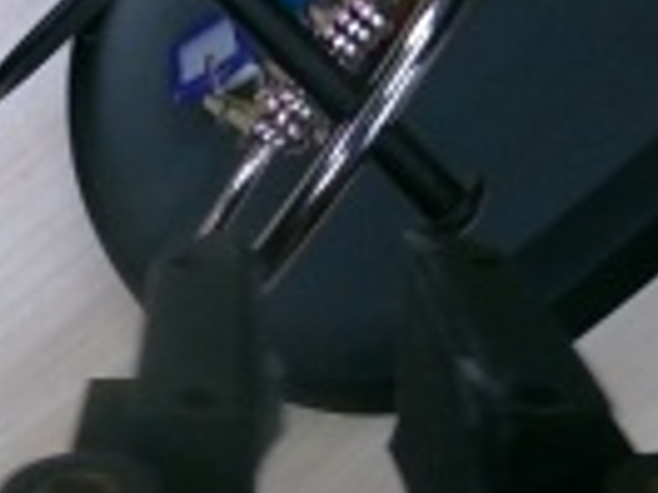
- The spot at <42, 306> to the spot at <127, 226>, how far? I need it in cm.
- 3.2 cm
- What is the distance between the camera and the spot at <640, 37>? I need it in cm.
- 29.6 cm
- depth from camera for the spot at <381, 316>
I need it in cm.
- 29.7 cm
